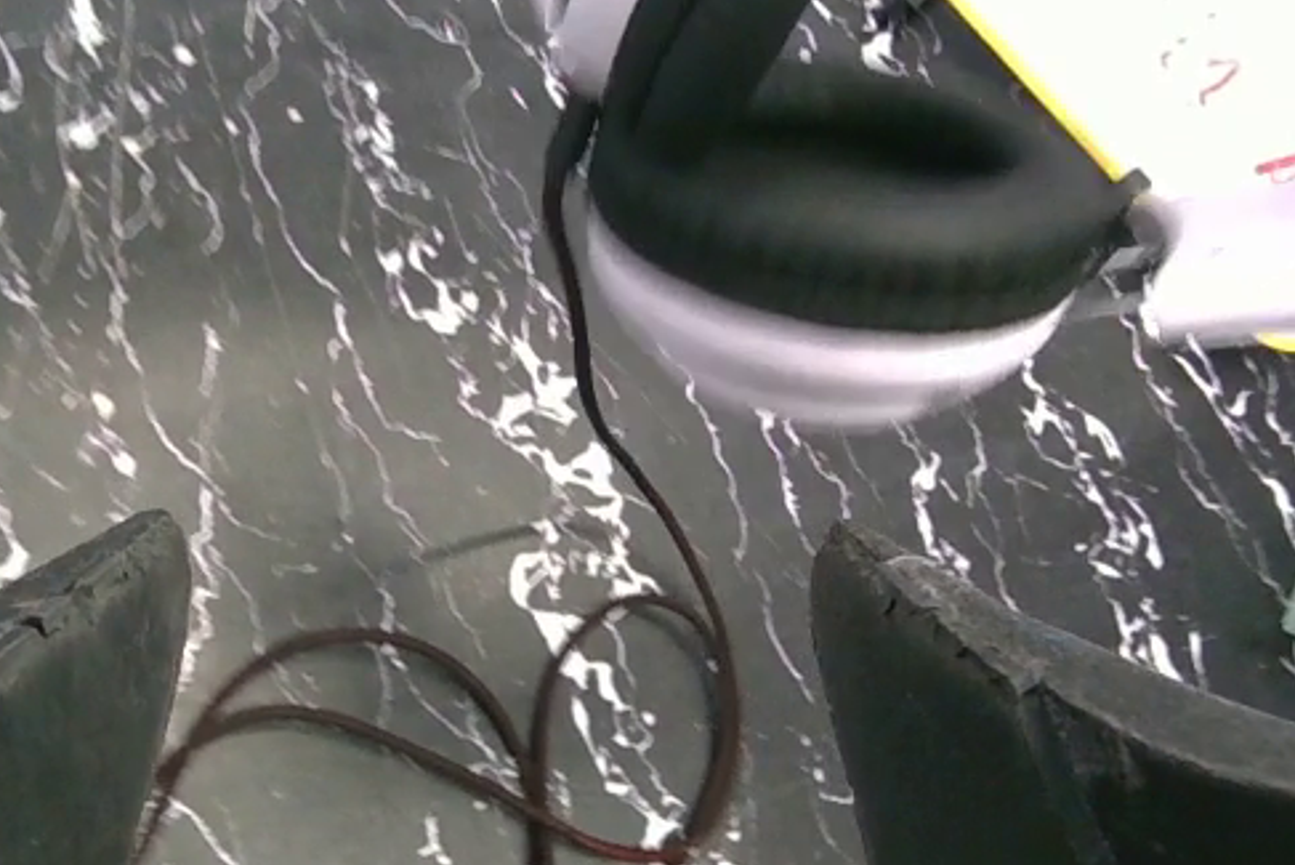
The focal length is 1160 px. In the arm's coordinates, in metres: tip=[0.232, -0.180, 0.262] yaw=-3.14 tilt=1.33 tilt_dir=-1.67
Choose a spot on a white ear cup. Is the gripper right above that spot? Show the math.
White ear cup: at (828, 376)
Where the gripper would land: (208, 774)
Gap right in the image ≈ 0.069 m
Gap up in the image ≈ 0.045 m
Image right, in the arm's axes = (cos(yaw), sin(yaw)) = (cos(-3.14), sin(-3.14)) = (-1.000, -0.002)
Image up, in the arm's axes = (-sin(yaw), cos(yaw)) = (0.002, -1.000)
Move = gap right · image right + gap up · image up = 0.069 · (-1.000, -0.002) + 0.045 · (0.002, -1.000) = (-0.069, -0.045) m
Target = tip + move = (0.232, -0.180) + (-0.069, -0.045) = (0.163, -0.225) m
Length of the move = √((-0.069)² + (-0.045)²) = 0.082 m
Lined up (within 0.02 m)? 0.082 ≥ 0.02, so no
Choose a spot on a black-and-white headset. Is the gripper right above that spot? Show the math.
Black-and-white headset: at (852, 230)
Where the gripper would land: (208, 774)
Gap right in the image ≈ 0.061 m
Gap up in the image ≈ 0.061 m
Image right, in the arm's axes = (cos(yaw), sin(yaw)) = (cos(-3.14), sin(-3.14)) = (-1.000, -0.002)
Image up, in the arm's axes = (-sin(yaw), cos(yaw)) = (0.002, -1.000)
Move = gap right · image right + gap up · image up = 0.061 · (-1.000, -0.002) + 0.061 · (0.002, -1.000) = (-0.061, -0.061) m
Target = tip + move = (0.232, -0.180) + (-0.061, -0.061) = (0.171, -0.241) m
Length of the move = √((-0.061)² + (-0.061)²) = 0.086 m
Lined up (within 0.02 m)? 0.086 ≥ 0.02, so no
